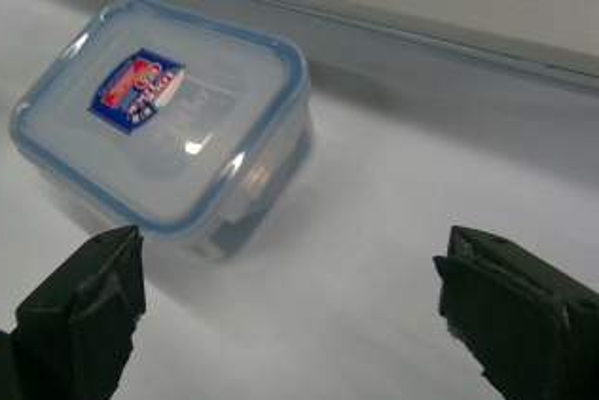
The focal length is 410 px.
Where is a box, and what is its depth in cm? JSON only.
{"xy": [162, 122], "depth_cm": 15.9}
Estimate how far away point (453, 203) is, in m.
0.17
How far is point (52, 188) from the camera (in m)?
0.24
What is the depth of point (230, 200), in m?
0.14
